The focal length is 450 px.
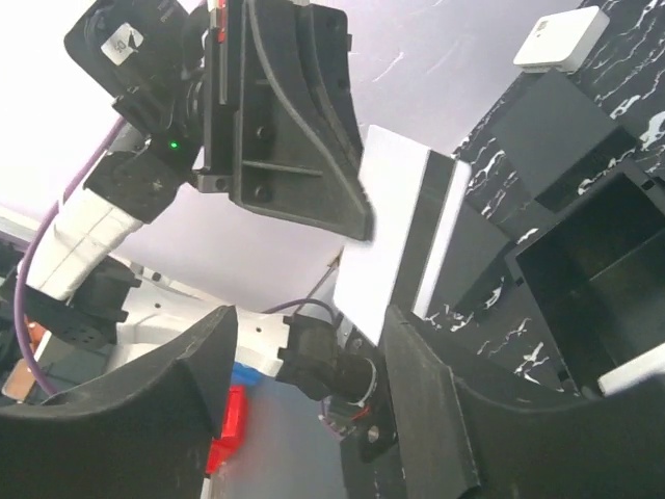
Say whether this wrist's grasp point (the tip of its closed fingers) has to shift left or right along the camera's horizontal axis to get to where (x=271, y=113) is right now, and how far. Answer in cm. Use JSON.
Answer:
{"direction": "left", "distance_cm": 2.3}

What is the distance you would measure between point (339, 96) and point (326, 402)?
564mm

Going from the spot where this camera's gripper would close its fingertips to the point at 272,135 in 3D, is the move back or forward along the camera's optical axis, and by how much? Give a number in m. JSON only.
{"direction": "forward", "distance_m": 0.075}

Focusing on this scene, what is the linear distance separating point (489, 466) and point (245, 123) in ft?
0.628

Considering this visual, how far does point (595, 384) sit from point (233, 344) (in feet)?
0.903

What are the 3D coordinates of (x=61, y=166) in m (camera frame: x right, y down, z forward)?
(-0.443, -0.135, 0.716)

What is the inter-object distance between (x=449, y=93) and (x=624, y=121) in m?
0.299

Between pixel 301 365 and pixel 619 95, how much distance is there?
448 millimetres

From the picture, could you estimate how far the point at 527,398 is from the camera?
0.066 m

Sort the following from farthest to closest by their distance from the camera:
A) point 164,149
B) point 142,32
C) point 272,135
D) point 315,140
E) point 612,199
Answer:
point 612,199 > point 164,149 > point 142,32 > point 272,135 > point 315,140

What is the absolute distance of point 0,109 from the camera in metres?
0.658

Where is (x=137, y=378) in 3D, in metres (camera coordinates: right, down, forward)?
(-0.037, 0.024, 0.082)

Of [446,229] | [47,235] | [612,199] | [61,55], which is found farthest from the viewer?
[61,55]

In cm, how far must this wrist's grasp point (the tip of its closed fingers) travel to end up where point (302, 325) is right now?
42.1

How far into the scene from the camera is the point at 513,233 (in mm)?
518

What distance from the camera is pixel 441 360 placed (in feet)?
0.301

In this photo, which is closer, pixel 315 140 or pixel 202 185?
pixel 315 140

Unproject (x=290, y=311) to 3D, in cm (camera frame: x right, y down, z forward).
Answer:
(-8.8, 12.8, 93.4)

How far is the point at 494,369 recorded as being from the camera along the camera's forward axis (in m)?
0.088

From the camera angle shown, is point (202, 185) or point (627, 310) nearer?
point (202, 185)

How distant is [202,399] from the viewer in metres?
0.101

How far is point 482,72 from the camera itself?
27.26 inches

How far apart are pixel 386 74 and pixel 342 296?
1.837ft

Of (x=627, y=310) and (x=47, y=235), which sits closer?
(x=627, y=310)

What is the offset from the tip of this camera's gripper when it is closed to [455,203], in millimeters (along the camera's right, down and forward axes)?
(49, -36, 4)

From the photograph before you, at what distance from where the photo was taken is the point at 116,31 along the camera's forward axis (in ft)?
0.822

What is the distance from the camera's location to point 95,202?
1.152 ft
